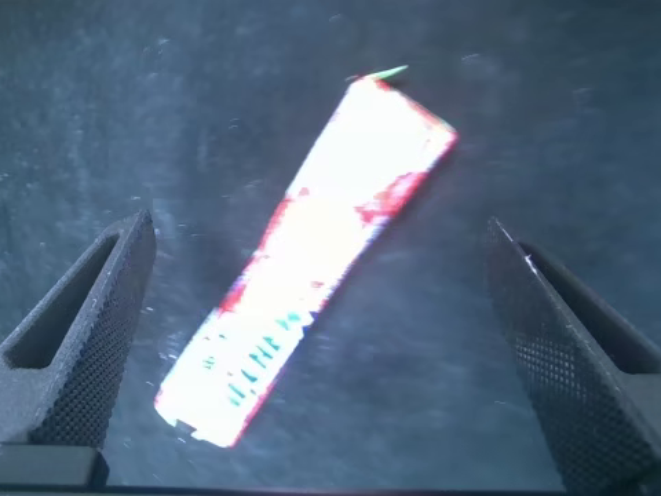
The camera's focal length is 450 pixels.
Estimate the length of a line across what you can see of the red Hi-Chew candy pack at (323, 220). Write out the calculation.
Real span ≈ 12.7 cm
Opposite edges: (176, 424), (411, 101)
Apparent span = √((411 − 176)² + (424 − 101)²) = 399 px
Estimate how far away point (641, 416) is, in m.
0.07
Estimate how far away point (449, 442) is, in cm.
16.7
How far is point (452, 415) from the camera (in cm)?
16.3
